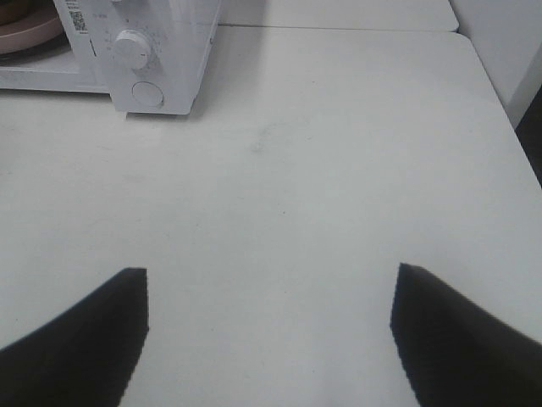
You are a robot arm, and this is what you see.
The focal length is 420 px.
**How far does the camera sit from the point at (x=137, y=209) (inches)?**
approximately 17.5 in

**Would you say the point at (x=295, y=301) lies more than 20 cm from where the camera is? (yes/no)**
yes

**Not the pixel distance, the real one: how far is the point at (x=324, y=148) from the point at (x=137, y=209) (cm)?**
approximately 22.3 cm

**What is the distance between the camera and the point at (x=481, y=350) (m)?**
approximately 0.078 m

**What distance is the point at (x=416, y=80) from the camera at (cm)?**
approximately 59.3 cm

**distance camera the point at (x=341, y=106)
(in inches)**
approximately 21.9 in

